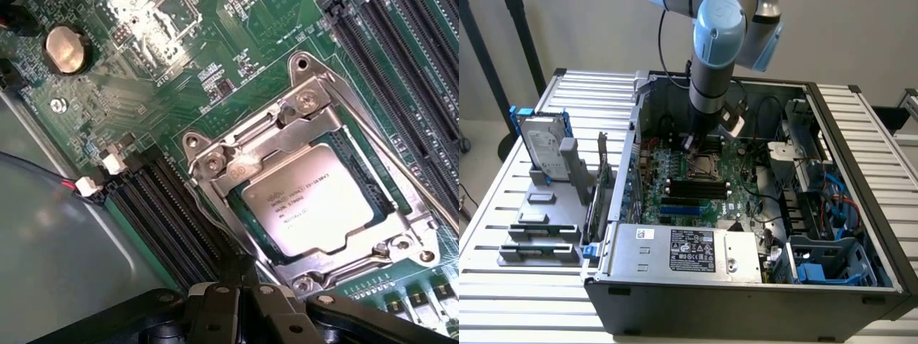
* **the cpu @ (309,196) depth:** 145 mm
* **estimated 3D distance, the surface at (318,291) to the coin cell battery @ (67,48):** 158 mm
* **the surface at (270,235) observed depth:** 155 mm
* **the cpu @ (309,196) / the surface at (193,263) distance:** 70 mm
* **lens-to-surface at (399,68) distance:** 125 mm
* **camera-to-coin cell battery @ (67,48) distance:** 151 mm
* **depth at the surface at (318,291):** 163 mm
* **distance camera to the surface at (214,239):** 171 mm
